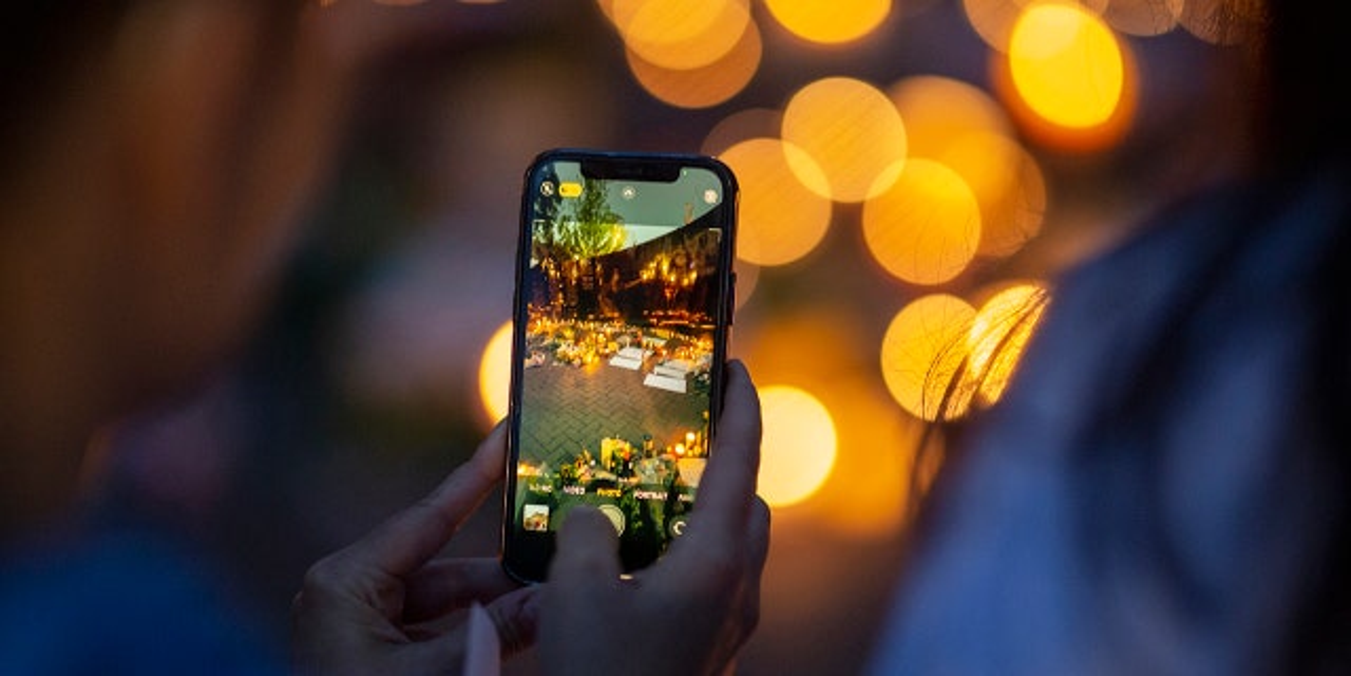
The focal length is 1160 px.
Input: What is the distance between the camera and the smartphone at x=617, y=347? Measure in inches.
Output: The depth is 15.4 in.
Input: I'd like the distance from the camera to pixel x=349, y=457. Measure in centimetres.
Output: 51.6 cm.
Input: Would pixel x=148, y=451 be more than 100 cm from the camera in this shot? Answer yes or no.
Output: No.
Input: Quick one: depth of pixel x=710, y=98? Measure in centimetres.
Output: Around 53.0 cm.
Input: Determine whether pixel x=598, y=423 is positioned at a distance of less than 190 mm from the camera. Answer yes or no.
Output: No.
